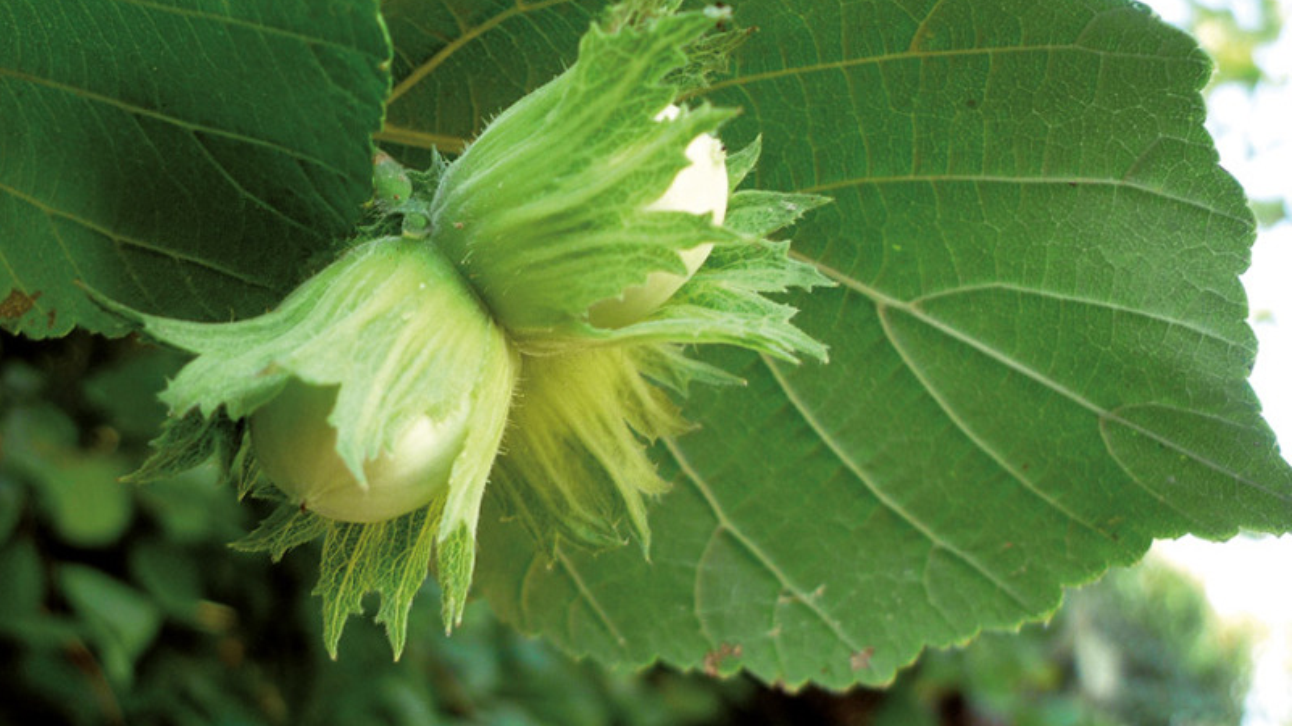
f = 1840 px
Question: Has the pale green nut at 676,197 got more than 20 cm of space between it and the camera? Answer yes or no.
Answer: no

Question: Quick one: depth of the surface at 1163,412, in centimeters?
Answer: roughly 17.2 cm

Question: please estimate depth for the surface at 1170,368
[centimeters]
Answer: roughly 17.1 cm

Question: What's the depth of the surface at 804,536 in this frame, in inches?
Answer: roughly 7.6 in

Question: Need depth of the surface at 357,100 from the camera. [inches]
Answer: roughly 5.9 in

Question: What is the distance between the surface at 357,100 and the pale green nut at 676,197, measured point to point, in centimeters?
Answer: roughly 2.8 cm

